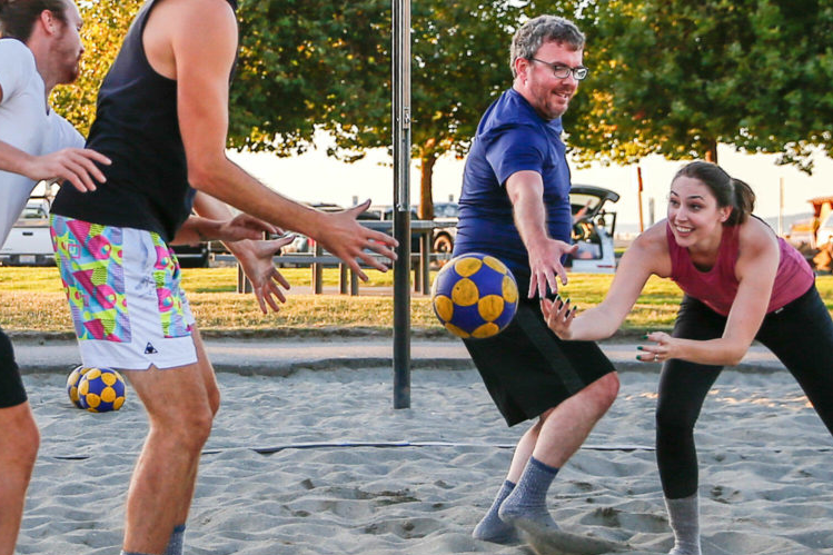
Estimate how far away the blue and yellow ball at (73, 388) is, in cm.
857.8
